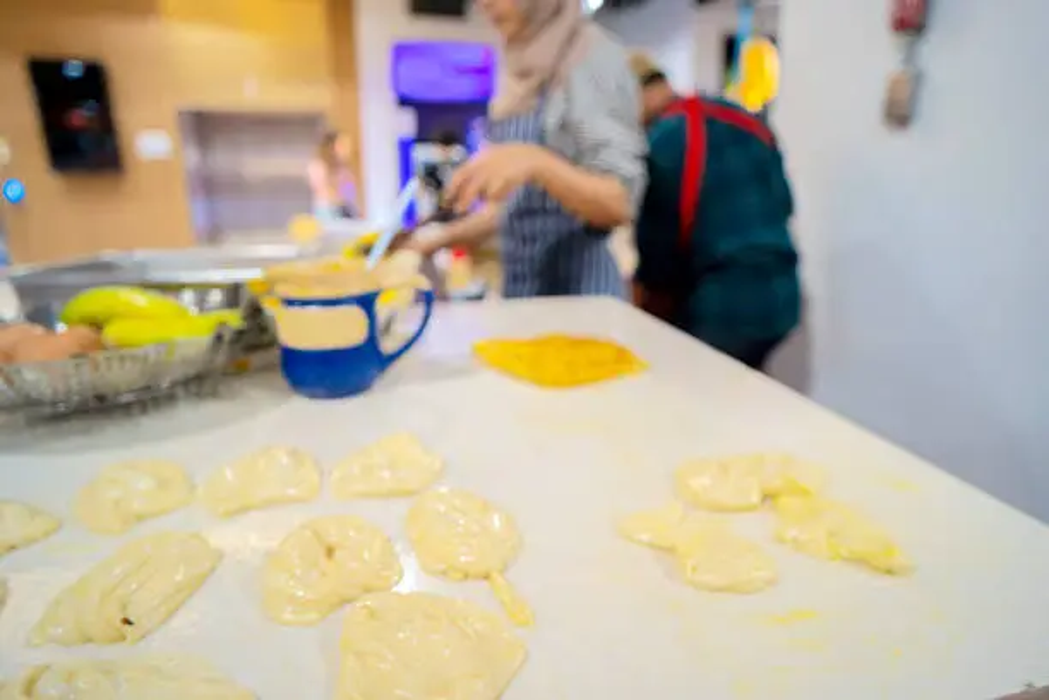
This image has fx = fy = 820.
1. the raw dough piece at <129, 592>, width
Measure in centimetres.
Somewhere near 4.9 centimetres.
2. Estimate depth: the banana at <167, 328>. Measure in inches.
Roughly 28.2 inches.
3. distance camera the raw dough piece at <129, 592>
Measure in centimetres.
Somewhere near 48.3 centimetres.
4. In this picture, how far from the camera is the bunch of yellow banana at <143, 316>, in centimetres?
I'd say 73.9 centimetres.
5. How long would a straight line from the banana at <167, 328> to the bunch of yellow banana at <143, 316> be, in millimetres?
It comes to 40 millimetres.
